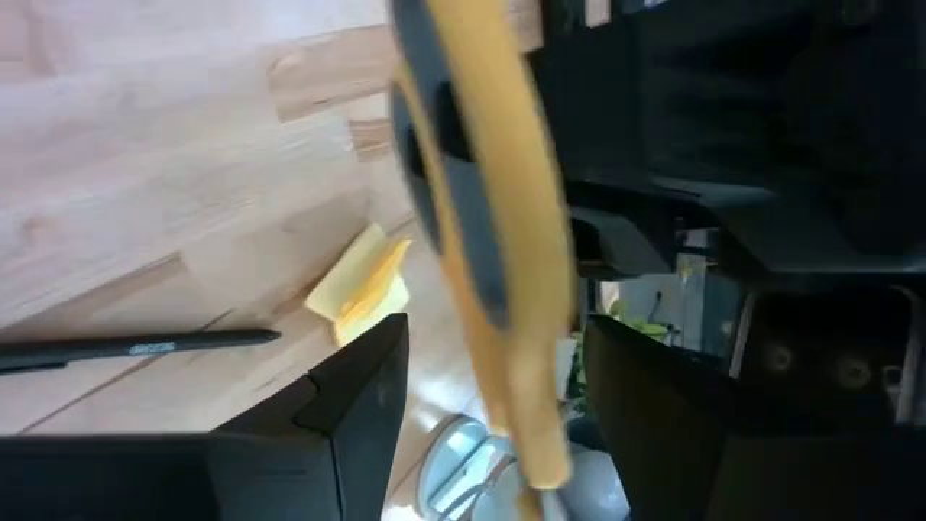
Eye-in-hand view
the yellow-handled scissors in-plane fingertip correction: 12 millimetres to the left, 39 millimetres up.
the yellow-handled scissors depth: 81 millimetres.
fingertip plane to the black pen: 75 millimetres.
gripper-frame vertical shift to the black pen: 53 millimetres down.
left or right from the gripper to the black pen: Left.
